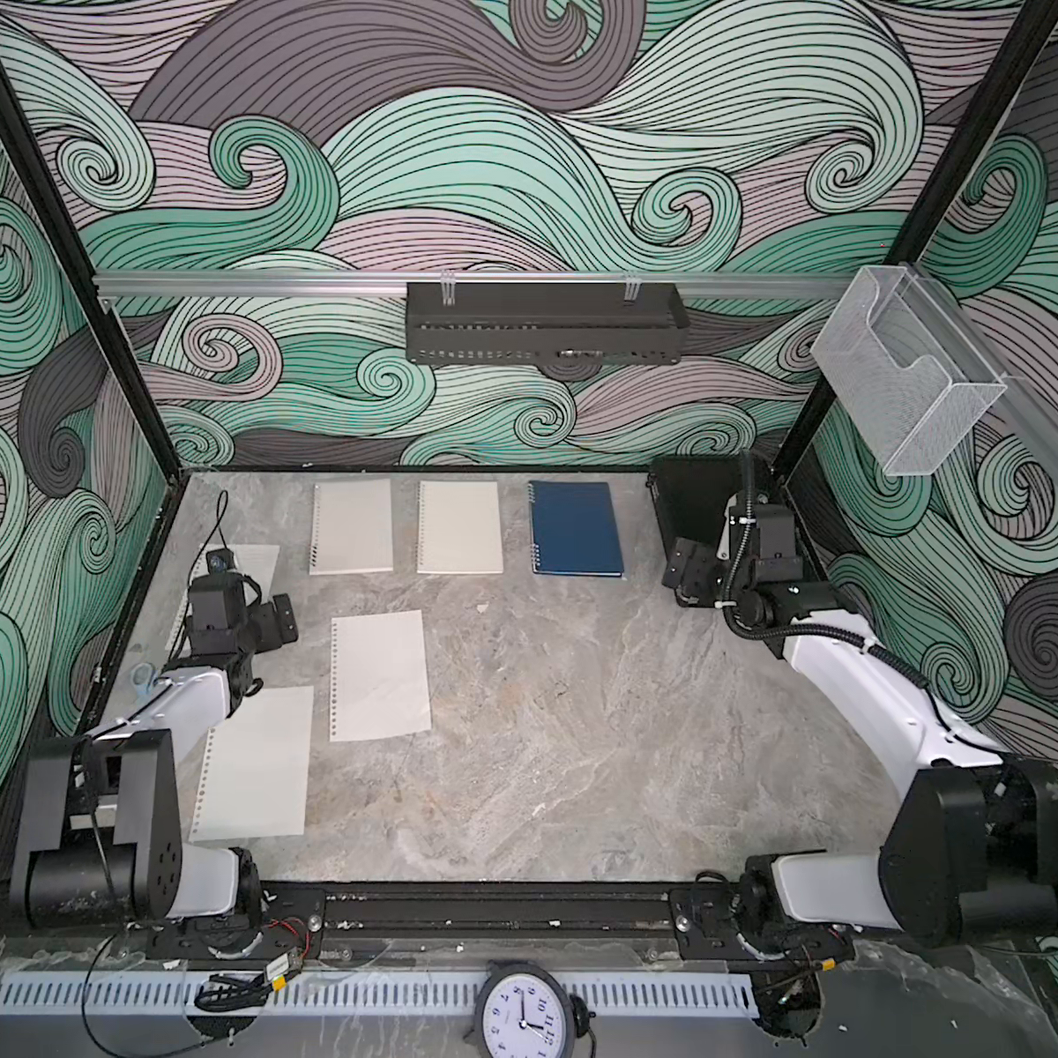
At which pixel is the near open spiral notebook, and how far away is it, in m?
(458, 522), 1.151 m
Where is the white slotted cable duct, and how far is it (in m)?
(11, 996), 0.710 m
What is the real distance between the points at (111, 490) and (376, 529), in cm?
44.5
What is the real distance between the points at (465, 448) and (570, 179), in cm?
51.0
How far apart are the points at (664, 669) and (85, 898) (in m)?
0.786
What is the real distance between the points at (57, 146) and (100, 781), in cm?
81.5
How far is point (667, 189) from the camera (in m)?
0.885
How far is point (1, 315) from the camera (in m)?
0.808
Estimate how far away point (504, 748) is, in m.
0.888
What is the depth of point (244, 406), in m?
1.160
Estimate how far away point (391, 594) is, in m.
1.056
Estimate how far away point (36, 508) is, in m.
0.879
